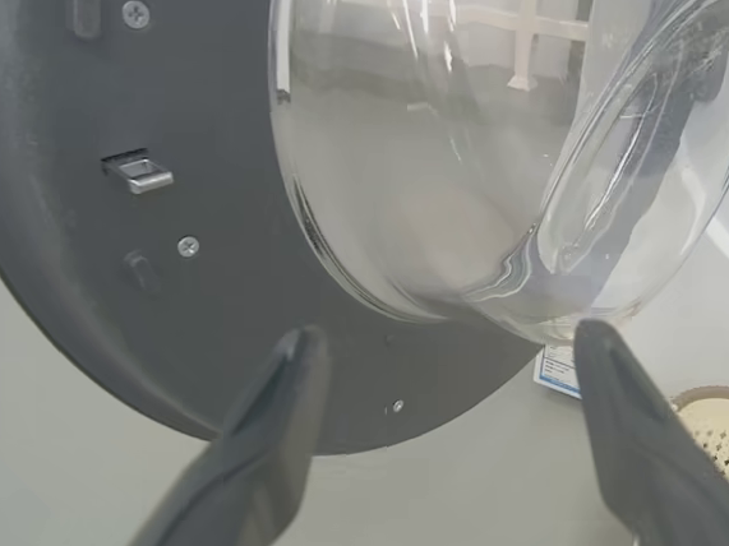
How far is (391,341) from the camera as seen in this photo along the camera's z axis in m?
0.311

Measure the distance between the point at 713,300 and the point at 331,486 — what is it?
40.1 cm

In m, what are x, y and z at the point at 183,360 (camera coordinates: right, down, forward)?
(-0.060, 0.030, 0.226)

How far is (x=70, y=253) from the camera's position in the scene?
0.187 meters

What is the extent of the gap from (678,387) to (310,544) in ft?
1.244

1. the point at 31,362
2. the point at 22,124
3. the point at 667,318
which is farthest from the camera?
the point at 31,362

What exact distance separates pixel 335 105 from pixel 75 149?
79 millimetres

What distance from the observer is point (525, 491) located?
60.8 centimetres

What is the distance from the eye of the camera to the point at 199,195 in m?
0.202

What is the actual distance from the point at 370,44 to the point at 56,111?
9.3cm

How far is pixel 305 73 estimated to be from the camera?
206mm

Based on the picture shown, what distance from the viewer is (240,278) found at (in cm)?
22.7

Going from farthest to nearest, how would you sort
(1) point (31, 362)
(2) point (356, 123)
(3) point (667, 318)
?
(1) point (31, 362)
(3) point (667, 318)
(2) point (356, 123)

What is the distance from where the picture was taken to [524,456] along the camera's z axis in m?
0.640

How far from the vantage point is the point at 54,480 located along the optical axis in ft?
2.149

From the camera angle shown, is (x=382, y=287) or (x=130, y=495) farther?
(x=130, y=495)

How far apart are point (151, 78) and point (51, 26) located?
0.086 ft

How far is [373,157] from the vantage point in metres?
0.224

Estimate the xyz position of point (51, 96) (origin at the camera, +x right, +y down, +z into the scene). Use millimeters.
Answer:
(-78, -45, 167)

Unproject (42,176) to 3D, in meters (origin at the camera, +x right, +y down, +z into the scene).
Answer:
(-0.083, -0.025, 0.175)

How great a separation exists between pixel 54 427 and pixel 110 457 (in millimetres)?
82

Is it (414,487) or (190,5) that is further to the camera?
(414,487)

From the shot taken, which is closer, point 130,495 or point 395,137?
point 395,137
